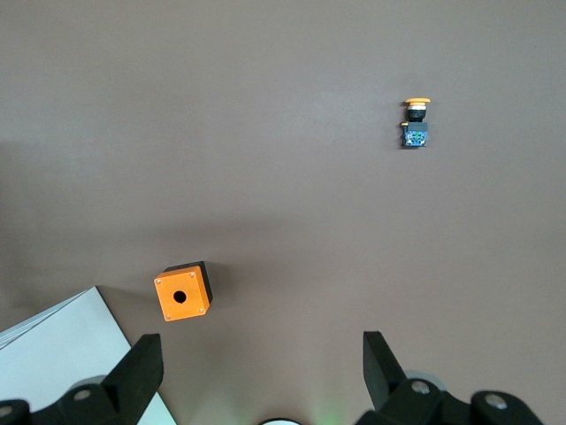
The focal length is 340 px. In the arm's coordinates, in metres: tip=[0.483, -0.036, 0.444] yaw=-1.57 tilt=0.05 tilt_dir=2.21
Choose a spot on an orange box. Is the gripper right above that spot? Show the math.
Orange box: at (183, 285)
Where the gripper would land: (285, 211)
Gap right in the image ~ -0.171 m
Gap up in the image ~ -0.116 m
Image right, in the arm's axes = (cos(yaw), sin(yaw)) = (cos(-1.57), sin(-1.57)) = (0.001, -1.000)
Image up, in the arm's axes = (-sin(yaw), cos(yaw)) = (1.000, 0.001)
Move = gap right * image right + gap up * image up = -0.171 * (0.001, -1.000) + (-0.116) * (1.000, 0.001) = (-0.116, 0.171) m
Target = tip + move = (0.483, -0.036) + (-0.116, 0.171) = (0.367, 0.135) m
Distance to move = sqrt((-0.116)**2 + 0.171**2) = 0.207 m
Lined up (within 0.02 m)? 0.207 >= 0.02, so no
